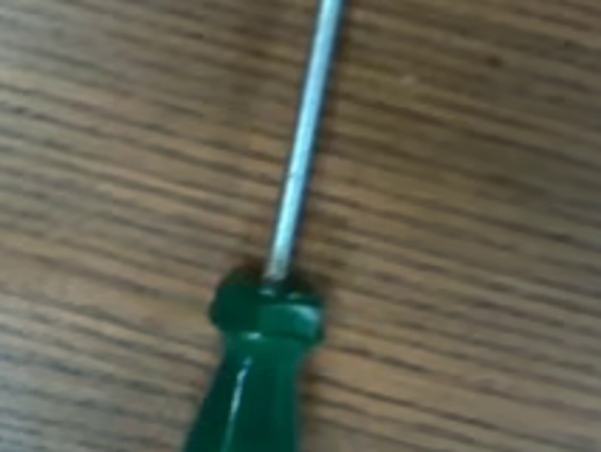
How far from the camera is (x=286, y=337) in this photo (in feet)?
0.395

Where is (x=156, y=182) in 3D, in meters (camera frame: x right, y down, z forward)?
(-0.021, -0.006, 0.129)

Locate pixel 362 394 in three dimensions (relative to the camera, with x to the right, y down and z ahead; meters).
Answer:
(0.009, 0.025, 0.140)

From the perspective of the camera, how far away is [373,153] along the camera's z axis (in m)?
0.132

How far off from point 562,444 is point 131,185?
0.075 m

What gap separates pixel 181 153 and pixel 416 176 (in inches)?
1.28

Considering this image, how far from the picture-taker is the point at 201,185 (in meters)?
0.130

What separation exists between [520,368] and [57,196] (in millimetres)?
72

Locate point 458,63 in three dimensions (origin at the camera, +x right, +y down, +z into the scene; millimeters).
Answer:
(20, -22, 130)

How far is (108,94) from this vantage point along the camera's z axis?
12.5 centimetres

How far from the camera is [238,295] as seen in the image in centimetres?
12.1

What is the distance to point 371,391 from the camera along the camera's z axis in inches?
5.51

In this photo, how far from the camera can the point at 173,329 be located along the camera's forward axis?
0.134 meters

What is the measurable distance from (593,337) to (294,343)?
0.154 feet

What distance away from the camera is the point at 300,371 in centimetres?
13.8

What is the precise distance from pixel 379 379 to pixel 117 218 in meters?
0.045

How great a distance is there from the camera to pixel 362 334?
0.452 feet
